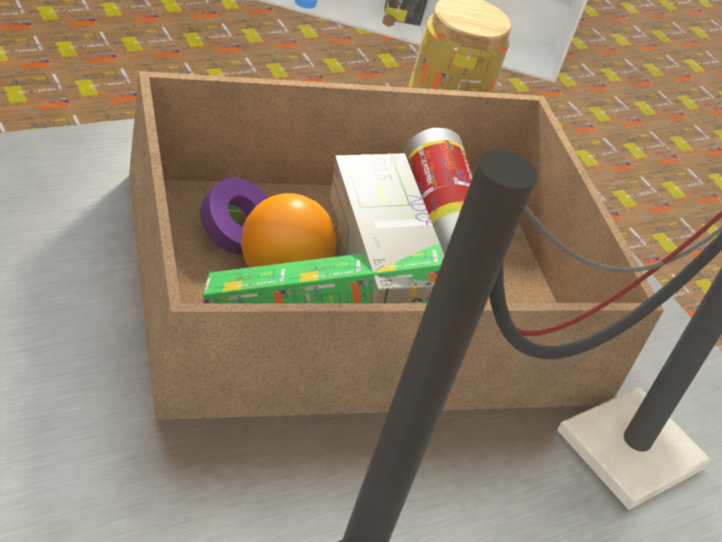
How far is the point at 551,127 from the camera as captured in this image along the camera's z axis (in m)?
1.076

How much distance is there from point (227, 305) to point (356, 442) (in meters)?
0.170

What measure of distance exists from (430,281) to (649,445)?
0.767 feet

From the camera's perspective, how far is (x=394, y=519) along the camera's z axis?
70.9cm

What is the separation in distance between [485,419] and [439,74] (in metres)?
0.383

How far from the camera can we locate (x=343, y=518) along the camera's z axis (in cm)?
83.2

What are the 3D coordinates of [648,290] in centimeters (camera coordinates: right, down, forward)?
(23.8, 1.6, 91.8)

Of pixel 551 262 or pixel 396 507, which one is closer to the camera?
pixel 396 507

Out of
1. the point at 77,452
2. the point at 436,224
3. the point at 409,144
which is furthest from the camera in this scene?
the point at 409,144

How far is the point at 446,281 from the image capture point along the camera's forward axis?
0.573 meters

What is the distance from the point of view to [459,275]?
0.564 metres

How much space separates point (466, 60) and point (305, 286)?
1.163ft

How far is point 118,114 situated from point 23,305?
1629mm

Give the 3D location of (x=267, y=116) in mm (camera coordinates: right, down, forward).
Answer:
(-88, -146, 1045)

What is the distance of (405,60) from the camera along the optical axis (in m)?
2.918

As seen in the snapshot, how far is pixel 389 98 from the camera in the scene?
1061 mm

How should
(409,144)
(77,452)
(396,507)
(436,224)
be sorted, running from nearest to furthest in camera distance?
(396,507), (77,452), (436,224), (409,144)

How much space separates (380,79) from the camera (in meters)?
2.825

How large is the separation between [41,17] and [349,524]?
88.72 inches

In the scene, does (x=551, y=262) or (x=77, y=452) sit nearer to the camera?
(x=77, y=452)

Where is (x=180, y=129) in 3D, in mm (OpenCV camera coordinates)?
(-169, -132, 1034)

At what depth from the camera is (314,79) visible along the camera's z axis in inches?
108.62
